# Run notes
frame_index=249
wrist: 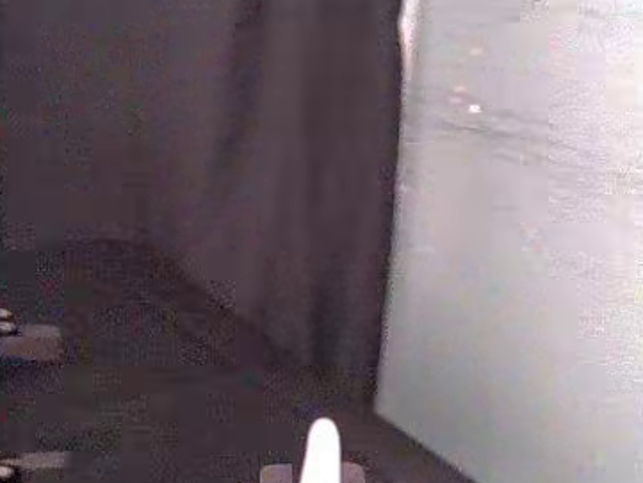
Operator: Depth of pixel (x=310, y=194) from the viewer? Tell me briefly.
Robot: The camera is 880 mm from pixel (x=310, y=194).
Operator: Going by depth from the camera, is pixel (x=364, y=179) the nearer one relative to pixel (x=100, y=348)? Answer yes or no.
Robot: No
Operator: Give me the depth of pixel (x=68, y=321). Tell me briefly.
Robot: Looks like 637 mm.
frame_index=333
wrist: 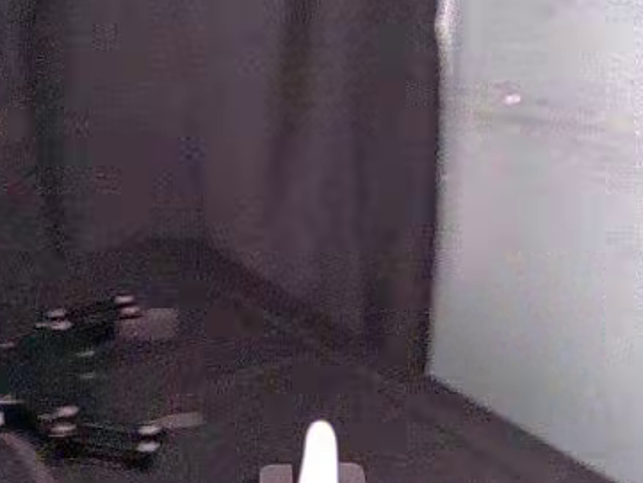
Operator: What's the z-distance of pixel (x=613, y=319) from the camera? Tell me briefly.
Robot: Depth: 801 mm.
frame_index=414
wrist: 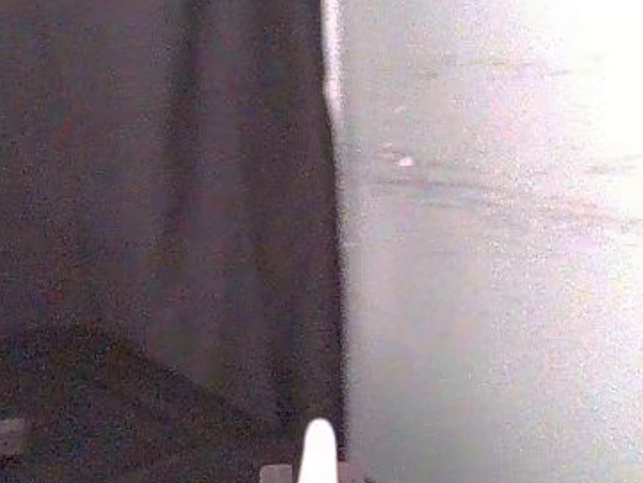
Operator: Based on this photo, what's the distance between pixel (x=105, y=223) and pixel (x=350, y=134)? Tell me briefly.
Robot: It's about 317 mm.
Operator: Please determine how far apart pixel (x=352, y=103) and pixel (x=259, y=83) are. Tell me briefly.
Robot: That's roughly 117 mm.
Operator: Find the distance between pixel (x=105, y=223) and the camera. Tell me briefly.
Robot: That's 823 mm.
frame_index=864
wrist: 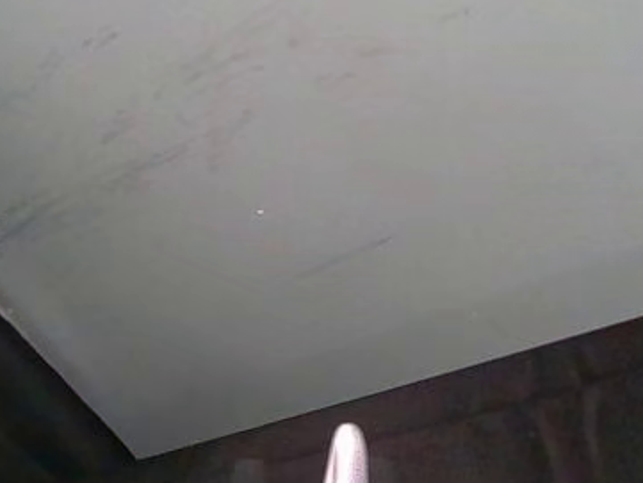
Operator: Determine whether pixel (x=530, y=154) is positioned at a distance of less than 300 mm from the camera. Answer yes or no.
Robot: No
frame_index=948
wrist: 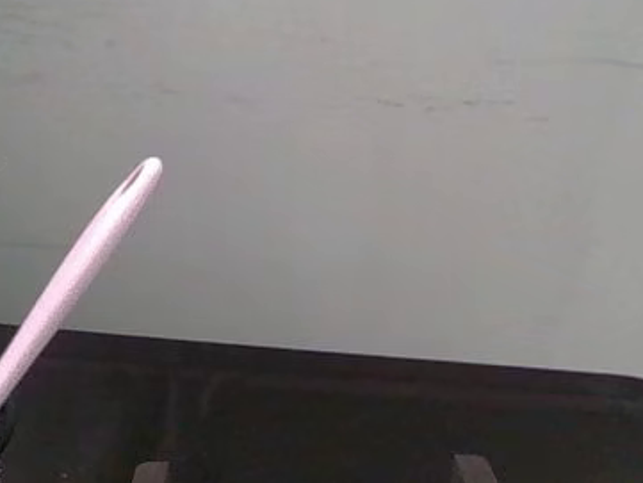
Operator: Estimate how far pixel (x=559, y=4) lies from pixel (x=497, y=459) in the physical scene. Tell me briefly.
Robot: Straight line: 504 mm.
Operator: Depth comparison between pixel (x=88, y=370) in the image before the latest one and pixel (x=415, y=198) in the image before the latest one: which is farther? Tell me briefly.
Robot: Pixel (x=88, y=370) in the image before the latest one, by depth.
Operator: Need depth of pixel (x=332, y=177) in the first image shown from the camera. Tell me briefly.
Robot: I'd estimate 864 mm.
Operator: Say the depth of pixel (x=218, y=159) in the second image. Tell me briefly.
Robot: 888 mm or so.
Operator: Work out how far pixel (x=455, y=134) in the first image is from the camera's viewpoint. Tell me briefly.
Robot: The camera is 814 mm from pixel (x=455, y=134) in the first image.
